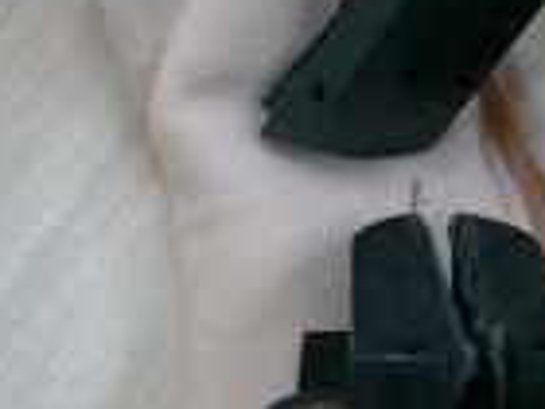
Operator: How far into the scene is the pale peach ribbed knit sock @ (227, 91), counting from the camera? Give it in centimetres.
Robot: Approximately 11.1 centimetres.
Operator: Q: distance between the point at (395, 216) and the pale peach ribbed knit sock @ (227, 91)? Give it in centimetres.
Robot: About 2.7 centimetres apart.
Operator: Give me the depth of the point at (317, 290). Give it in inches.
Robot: Roughly 4.1 inches.
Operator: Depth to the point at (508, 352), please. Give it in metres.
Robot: 0.072 metres or so.
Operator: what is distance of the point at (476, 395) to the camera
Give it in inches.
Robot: Approximately 3.0 inches.
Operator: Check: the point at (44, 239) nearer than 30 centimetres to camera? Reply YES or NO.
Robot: YES
